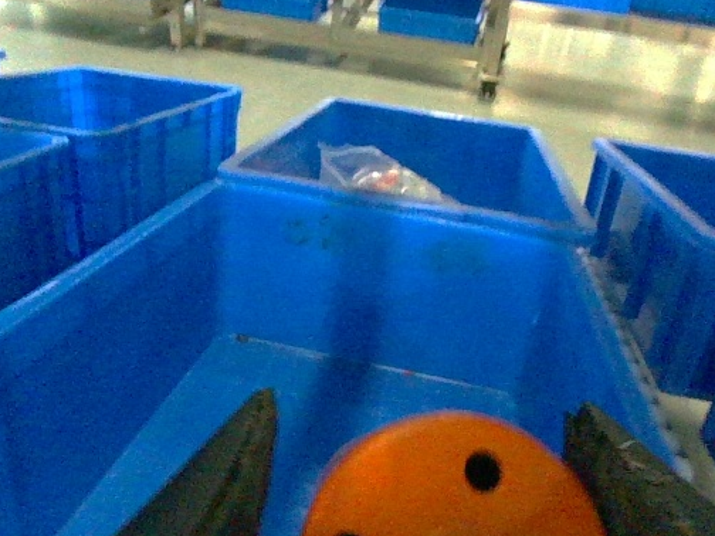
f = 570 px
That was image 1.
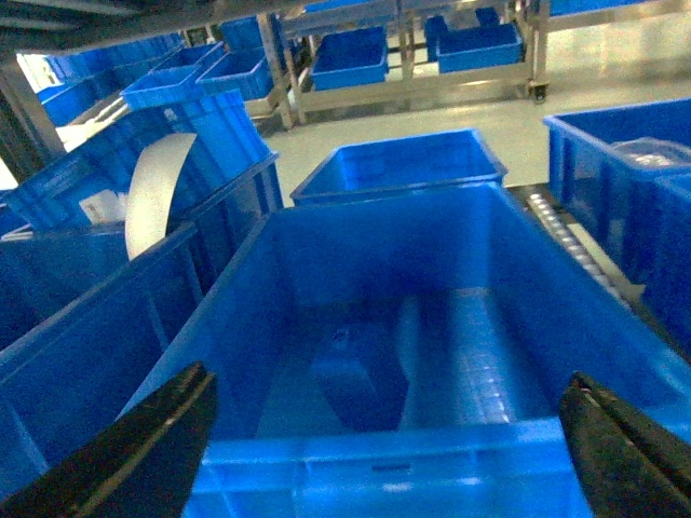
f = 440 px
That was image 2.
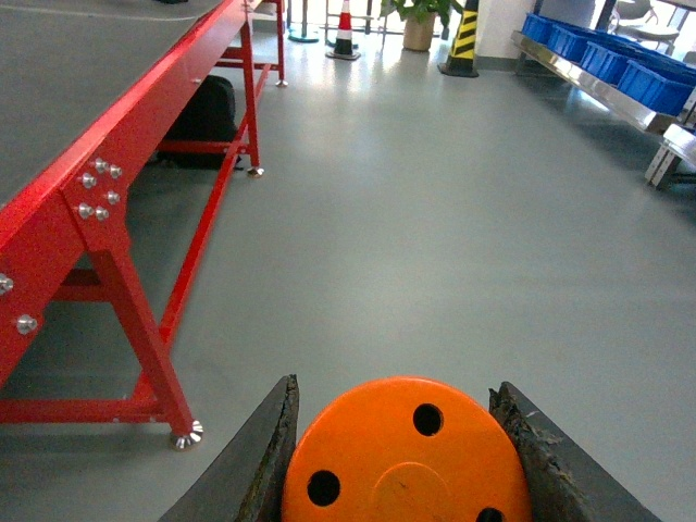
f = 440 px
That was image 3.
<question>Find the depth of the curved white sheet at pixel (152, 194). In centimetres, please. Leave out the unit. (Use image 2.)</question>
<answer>58.3</answer>
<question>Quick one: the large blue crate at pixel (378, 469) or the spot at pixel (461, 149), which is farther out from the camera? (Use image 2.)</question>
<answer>spot at pixel (461, 149)</answer>
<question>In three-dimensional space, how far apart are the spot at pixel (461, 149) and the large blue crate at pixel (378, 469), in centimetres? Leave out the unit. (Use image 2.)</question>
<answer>86.5</answer>
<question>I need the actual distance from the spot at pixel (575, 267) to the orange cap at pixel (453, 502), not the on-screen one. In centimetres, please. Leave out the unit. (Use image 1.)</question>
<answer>41.0</answer>
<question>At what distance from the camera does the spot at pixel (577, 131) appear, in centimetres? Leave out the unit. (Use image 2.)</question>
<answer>77.0</answer>
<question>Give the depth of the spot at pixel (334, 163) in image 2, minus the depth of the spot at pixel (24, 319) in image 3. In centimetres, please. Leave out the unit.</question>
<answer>48.5</answer>
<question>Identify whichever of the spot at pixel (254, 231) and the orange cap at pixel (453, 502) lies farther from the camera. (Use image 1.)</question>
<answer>spot at pixel (254, 231)</answer>
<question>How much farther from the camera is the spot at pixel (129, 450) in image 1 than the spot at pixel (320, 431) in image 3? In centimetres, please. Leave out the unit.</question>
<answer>35.2</answer>
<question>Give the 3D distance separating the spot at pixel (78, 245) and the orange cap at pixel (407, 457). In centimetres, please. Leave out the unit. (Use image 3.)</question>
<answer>60.0</answer>
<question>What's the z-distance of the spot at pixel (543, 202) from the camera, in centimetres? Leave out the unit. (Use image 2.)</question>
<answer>93.8</answer>
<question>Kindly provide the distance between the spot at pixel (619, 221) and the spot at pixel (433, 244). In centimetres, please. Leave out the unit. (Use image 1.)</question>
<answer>38.8</answer>
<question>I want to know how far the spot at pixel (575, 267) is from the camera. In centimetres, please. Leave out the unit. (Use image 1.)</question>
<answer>45.2</answer>
